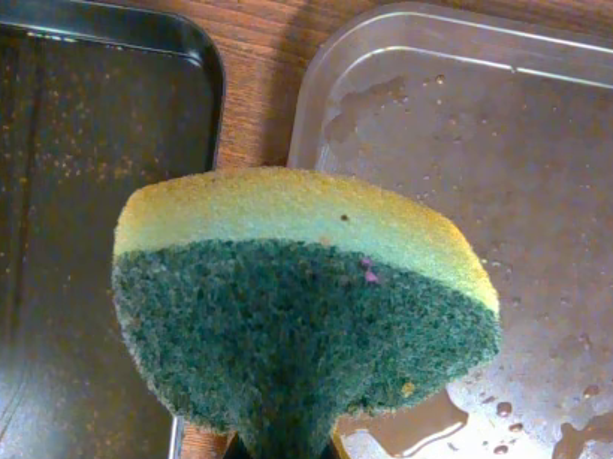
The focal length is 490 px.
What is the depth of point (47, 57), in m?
0.22
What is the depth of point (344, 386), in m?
0.08
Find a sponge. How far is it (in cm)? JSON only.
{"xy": [301, 329], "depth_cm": 7.1}
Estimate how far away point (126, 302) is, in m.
0.07
